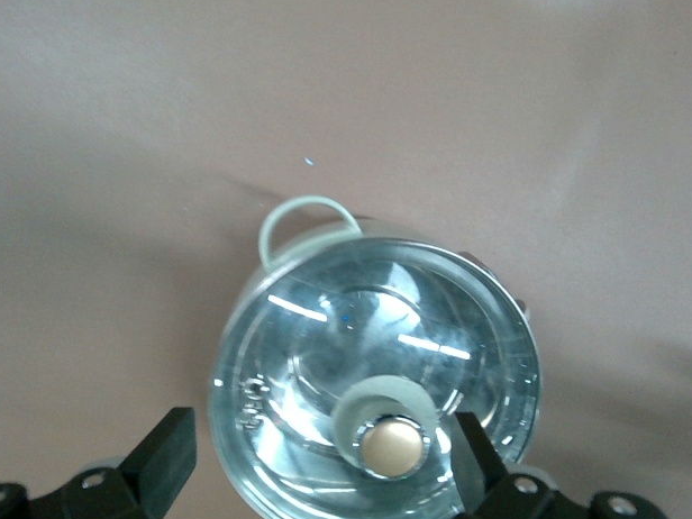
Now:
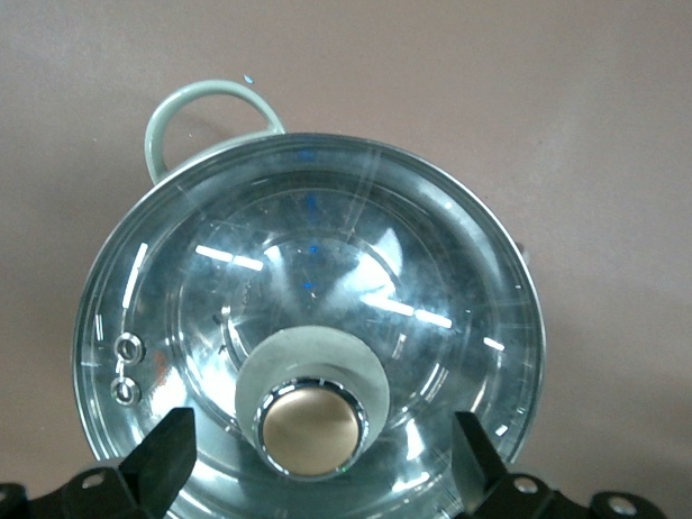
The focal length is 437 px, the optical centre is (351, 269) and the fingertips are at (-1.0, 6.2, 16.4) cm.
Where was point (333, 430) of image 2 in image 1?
[406, 447]
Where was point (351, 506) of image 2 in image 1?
[406, 495]
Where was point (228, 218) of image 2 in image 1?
[309, 285]
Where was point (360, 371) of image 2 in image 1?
[419, 406]
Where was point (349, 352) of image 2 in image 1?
[411, 392]
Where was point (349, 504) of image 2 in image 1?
[405, 494]
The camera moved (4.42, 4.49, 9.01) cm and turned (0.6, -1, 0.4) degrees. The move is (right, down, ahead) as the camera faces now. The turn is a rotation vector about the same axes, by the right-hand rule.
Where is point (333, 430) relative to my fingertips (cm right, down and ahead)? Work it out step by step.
Match in image 1: (406, 447)
Lens distortion: small
With the camera's turn undone = (406, 447) rotated by (-0.6, 1, -0.4) degrees = (415, 452)
Parallax in x = 415 - 333 = 82 px
Pixels from centre = 415 - 351 = 64 px
Depth = (focal length × move right - pixels from centre × move ahead) / parallax = (437 × 4.42 - 64 × 9.01) / 82 = (1931.54 - 576.64) / 82 = 1354.9 / 82 = 16.5 cm
Right of the camera = (x - centre x) × depth / focal length = (333 - 351) × 16.5 / 437 = -0.7 cm
Down from the camera = (y - centre y) × depth / focal length = (430 - 269) × 16.5 / 437 = 6.1 cm
From the fingertips = (right, down, depth) - fingertips = (-0.7, 6.1, 16.5) - (-1.0, 6.2, 16.4) = (0.3, -0.1, 0.1) cm
If I closed now, would that point be between the fingertips? yes
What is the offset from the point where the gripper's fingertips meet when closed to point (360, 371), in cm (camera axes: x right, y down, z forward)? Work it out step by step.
Match in image 1: (419, 406)
Lens distortion: small
With the camera's turn undone = (419, 406) rotated by (-0.6, 1, -0.4) degrees = (428, 411)
Parallax in x = 428 - 360 = 68 px
Pixels from centre = 428 - 351 = 77 px
Depth = (focal length × move right - pixels from centre × move ahead) / parallax = (437 × 4.42 - 77 × 9.01) / 68 = (1931.54 - 693.77) / 68 = 1237.77 / 68 = 18.2 cm
Right of the camera = (x - centre x) × depth / focal length = (360 - 351) × 18.2 / 437 = 0.4 cm
Down from the camera = (y - centre y) × depth / focal length = (371 - 269) × 18.2 / 437 = 4.2 cm
From the fingertips = (right, down, depth) - fingertips = (0.4, 4.2, 18.2) - (-1.0, 6.2, 16.4) = (1.4, -2.0, 1.8) cm
If I closed now, would that point be between the fingertips? no
